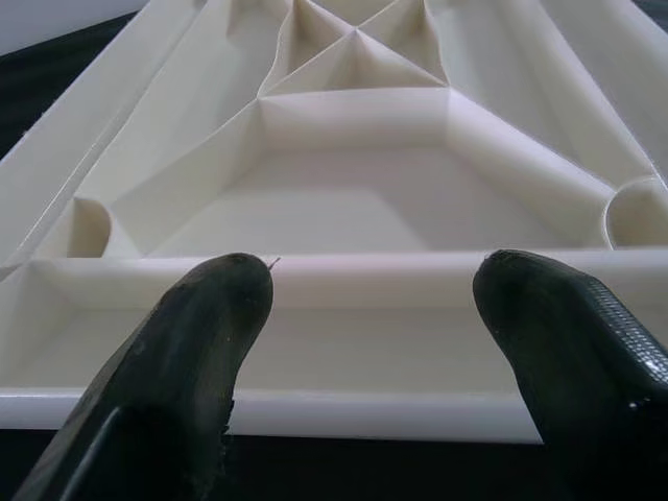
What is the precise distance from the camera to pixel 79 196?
17.8 cm

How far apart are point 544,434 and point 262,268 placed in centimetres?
6.3

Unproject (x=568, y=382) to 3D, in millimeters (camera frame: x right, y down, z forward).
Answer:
(36, 20, 66)

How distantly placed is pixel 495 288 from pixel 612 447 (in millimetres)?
38

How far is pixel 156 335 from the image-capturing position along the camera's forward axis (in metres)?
0.063

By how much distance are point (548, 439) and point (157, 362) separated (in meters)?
0.064

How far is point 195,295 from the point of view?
7.2cm

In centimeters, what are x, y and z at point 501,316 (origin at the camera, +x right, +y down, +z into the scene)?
(3.4, 1.3, 8.9)

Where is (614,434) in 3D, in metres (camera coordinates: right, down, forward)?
(0.037, 0.024, 0.057)

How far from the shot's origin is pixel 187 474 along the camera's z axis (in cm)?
6.1

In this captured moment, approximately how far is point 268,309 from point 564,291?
0.206 feet

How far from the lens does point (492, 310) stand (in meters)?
0.092

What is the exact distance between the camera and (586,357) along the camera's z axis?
2.47 inches

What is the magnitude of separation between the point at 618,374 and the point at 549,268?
0.025 m

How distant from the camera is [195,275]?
79mm

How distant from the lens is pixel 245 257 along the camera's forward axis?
9.2 cm

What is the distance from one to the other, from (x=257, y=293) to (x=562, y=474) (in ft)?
0.209

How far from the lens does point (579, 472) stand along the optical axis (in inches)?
2.49
